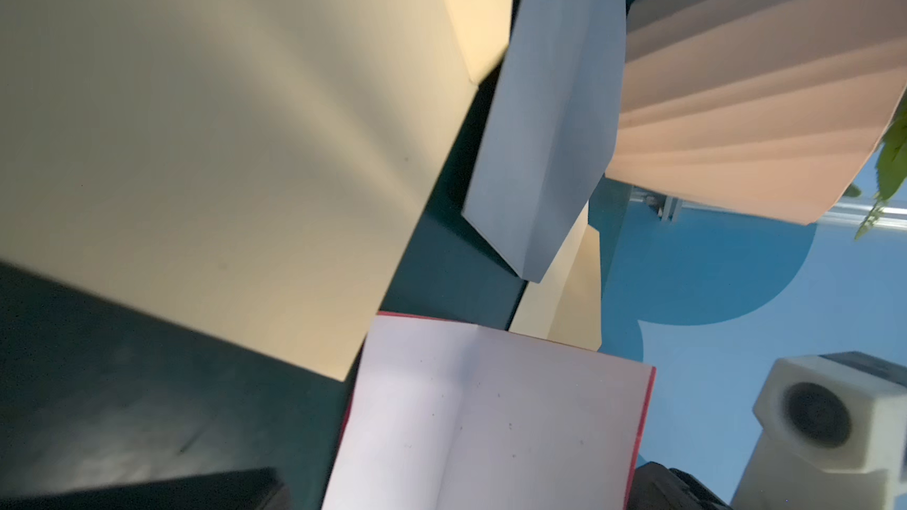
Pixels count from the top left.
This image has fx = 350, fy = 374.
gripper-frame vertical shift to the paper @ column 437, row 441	4.5 centimetres down
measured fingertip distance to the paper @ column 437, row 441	6.9 centimetres
